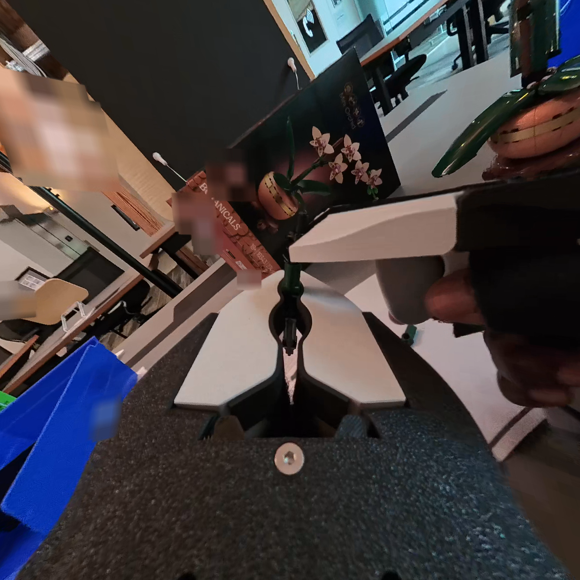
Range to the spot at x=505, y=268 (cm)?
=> ~6.6 cm
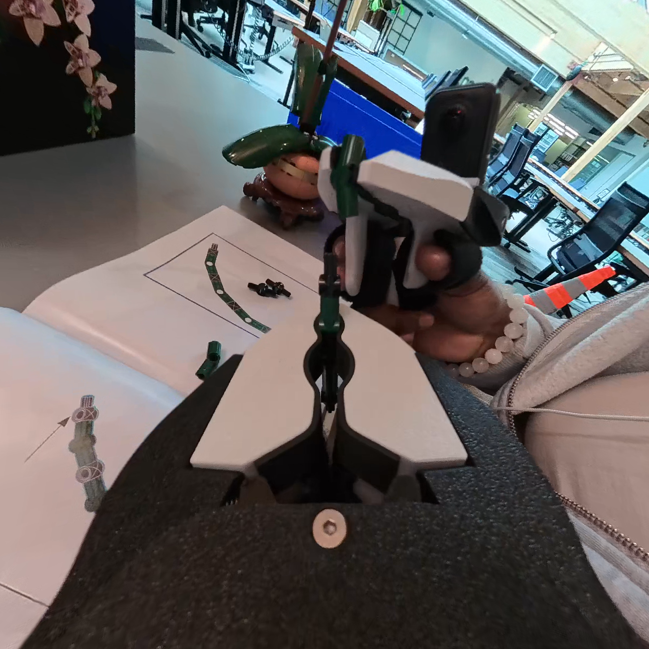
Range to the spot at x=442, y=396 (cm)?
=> ~7.9 cm
